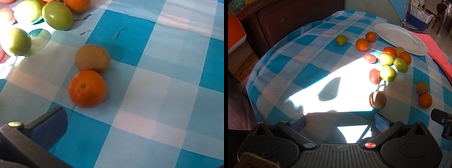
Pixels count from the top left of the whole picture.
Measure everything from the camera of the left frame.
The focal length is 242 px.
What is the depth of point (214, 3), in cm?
25.3
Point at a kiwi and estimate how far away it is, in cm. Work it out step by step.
Position in the image: (92, 57)
Endpoints: (74, 57), (110, 59)
Span in the image = √((110 - 74)² + (59 - 57)²) = 36 px
True span ≈ 2.9 cm
Distance from the camera = focal length · true span / span in the image = 242 · 2.9 / 36 = 19.5 cm
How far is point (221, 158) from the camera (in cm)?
15.8
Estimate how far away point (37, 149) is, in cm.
6.8
